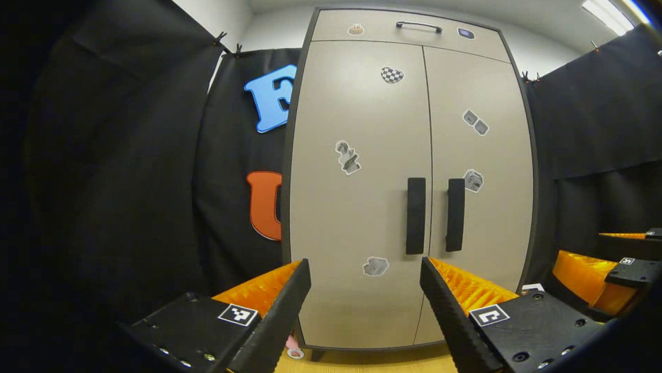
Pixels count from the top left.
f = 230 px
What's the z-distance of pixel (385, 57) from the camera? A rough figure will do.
Around 37 cm.
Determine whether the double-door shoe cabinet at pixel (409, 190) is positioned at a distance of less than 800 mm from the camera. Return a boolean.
true
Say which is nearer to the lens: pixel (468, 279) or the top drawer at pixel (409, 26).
Pixel (468, 279) is nearer the lens.
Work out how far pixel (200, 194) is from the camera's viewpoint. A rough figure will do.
Pixel (200, 194) sits about 81 cm away.
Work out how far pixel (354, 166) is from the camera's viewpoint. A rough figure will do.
Depth: 37 cm.
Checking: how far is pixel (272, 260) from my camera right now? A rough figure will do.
83 cm.
